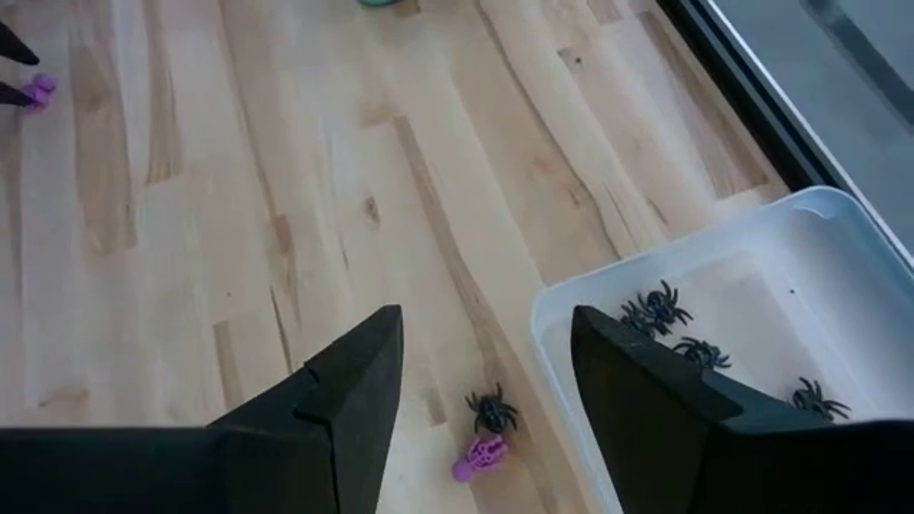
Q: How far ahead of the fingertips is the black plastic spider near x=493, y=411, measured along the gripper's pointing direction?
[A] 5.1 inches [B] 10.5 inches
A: [A]
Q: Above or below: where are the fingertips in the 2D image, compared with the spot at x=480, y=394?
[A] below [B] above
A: [B]
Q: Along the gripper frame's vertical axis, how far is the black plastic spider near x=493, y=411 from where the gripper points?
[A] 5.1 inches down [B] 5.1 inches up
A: [A]
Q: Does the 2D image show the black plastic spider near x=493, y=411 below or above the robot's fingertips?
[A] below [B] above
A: [A]
